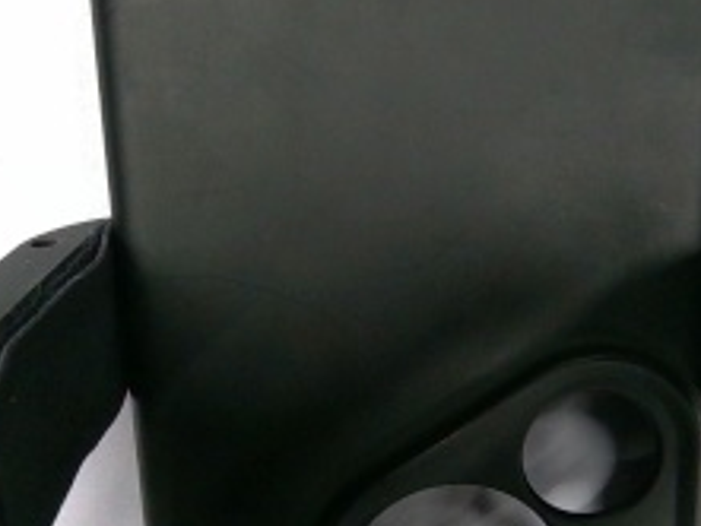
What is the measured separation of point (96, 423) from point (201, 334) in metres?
0.015

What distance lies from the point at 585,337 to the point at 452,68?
0.116 ft

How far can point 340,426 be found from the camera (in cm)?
8.4

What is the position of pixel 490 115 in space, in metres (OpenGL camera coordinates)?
(0.016, 0.017, -0.077)

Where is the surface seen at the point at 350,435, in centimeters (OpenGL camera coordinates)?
(0.0, -2.1, -8.4)

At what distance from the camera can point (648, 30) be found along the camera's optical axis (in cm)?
7.6

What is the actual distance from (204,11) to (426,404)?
0.052m

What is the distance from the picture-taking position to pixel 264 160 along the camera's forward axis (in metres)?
0.078

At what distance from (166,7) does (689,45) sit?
0.192 feet

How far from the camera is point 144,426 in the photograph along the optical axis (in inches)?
3.36

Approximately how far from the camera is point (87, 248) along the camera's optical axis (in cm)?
7.9

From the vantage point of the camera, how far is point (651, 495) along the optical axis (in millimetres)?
83

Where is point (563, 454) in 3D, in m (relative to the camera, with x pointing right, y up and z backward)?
(0.027, -0.024, -0.087)

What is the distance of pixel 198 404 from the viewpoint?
3.29 inches

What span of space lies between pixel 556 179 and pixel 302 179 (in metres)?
0.029

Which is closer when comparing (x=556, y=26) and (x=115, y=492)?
(x=556, y=26)

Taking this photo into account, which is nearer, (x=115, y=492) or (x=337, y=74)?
(x=337, y=74)

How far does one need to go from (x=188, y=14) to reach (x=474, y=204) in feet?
0.125

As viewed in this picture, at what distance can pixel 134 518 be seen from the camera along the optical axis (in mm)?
105

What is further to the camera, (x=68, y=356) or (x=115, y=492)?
(x=115, y=492)

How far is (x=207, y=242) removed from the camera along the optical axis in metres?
0.080
